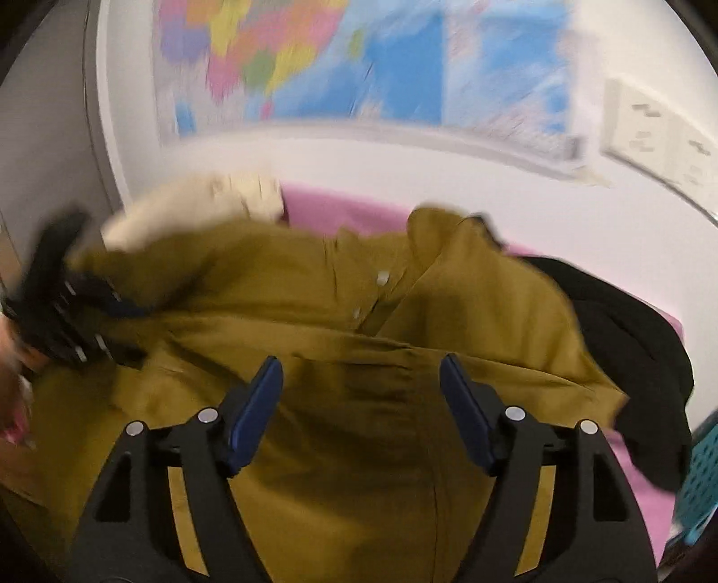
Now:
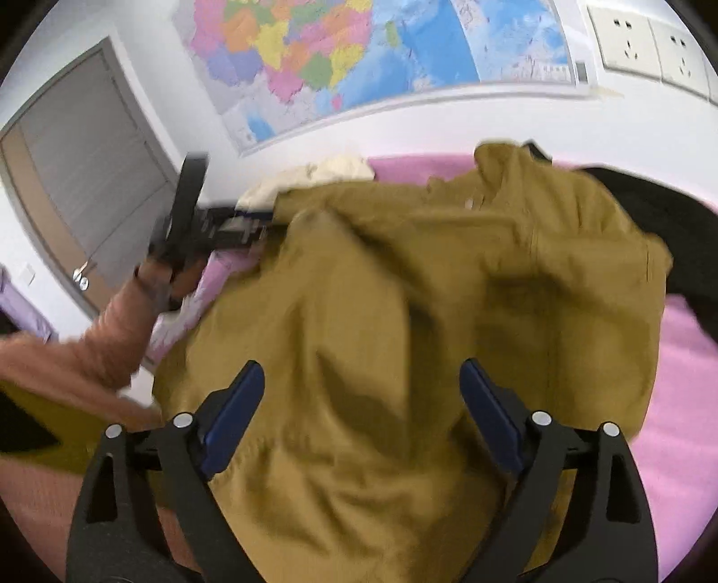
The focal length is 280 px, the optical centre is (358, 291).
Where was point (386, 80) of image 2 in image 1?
[330, 98]
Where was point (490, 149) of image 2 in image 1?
[433, 216]
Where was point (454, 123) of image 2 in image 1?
[395, 167]
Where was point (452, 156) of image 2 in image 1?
[380, 207]
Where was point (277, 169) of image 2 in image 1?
[192, 170]
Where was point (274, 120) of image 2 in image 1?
[200, 113]
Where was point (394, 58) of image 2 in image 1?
[347, 74]
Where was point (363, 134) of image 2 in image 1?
[286, 154]
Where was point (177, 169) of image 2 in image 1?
[106, 142]
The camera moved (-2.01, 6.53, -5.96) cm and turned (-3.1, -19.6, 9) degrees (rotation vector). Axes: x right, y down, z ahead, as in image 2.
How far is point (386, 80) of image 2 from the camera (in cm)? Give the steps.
Match in image 1: (330, 98)
Lens distortion: too large to triangulate
Depth ≈ 33.8 cm
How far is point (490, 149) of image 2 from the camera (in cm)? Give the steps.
Match in image 1: (433, 216)
Lens distortion: too large to triangulate
Depth ≈ 23.1 cm
